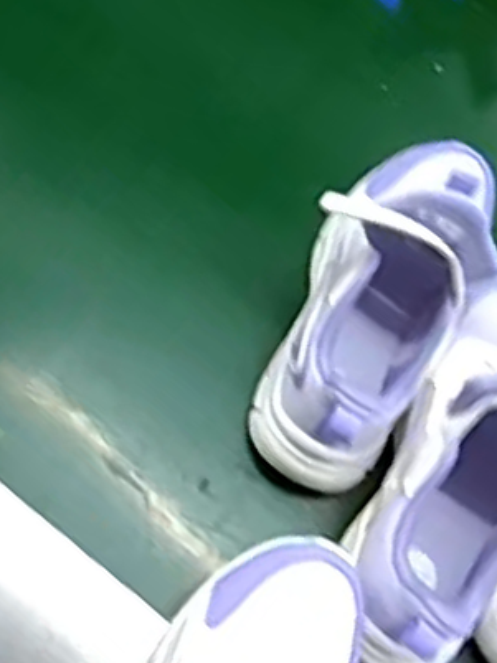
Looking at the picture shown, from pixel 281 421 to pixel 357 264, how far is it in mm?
105

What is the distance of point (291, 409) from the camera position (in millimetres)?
609

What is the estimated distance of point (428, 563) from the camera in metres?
0.62

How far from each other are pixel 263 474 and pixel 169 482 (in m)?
0.06

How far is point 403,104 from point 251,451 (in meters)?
0.29

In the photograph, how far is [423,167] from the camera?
2.232ft

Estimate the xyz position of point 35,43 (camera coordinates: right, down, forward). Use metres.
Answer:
(-0.165, -0.224, 0.755)

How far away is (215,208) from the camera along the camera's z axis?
72.9 centimetres

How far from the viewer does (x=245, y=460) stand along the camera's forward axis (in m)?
0.66

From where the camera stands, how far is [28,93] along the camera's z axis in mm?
740

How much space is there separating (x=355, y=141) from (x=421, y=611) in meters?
0.35

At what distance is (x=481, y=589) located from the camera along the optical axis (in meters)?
0.57

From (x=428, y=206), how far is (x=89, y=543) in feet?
0.93

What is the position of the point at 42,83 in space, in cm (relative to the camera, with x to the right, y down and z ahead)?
(-15.7, -19.0, 74.5)

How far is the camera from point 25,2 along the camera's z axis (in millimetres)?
765

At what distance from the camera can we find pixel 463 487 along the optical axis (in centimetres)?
62.1

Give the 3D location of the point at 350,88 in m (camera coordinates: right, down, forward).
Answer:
(0.076, -0.185, 0.768)

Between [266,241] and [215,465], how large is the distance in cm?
16.7
